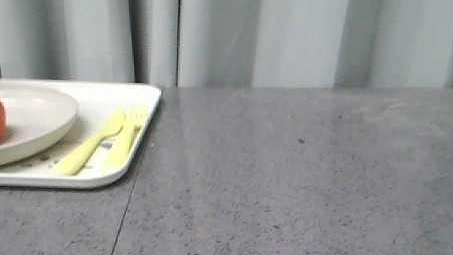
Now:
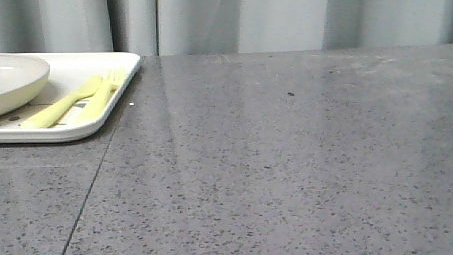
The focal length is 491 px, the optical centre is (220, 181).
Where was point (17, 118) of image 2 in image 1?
[47, 158]
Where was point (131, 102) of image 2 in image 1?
[152, 143]
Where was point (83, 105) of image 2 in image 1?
[109, 146]
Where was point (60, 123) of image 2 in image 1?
[87, 166]
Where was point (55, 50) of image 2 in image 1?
[80, 77]
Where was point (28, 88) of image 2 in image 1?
[58, 131]
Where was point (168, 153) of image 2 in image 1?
[186, 205]
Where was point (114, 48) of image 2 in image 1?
[136, 76]
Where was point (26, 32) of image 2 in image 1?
[53, 58]
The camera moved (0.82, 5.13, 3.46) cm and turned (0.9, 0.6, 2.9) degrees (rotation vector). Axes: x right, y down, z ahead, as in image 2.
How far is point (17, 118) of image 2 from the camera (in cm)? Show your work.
In image 1: (47, 158)
Lens distortion: small
Corrected for the turn = (47, 158) rotated by (-0.9, -0.6, -2.9) degrees = (41, 175)
Disparity in y = 175 - 118 = 57 px
Pixels from centre = 175 - 181 = -6 px
Depth = (focal length × move down - pixels from centre × move ahead) / disparity = (491 × 5.13 - (-6) × 3.46) / 57 = (2518.83 - (-20.76)) / 57 = 2539.59 / 57 = 44.6 cm
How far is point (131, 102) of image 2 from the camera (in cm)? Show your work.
In image 1: (152, 143)
Lens distortion: small
Corrected for the turn = (152, 143) rotated by (-0.9, -0.6, -2.9) degrees = (145, 154)
Disparity in y = 154 - 102 = 52 px
Pixels from centre = 154 - 181 = -27 px
Depth = (focal length × move down - pixels from centre × move ahead) / disparity = (491 × 5.13 - (-27) × 3.46) / 52 = (2518.83 - (-93.42)) / 52 = 2612.25 / 52 = 50.2 cm
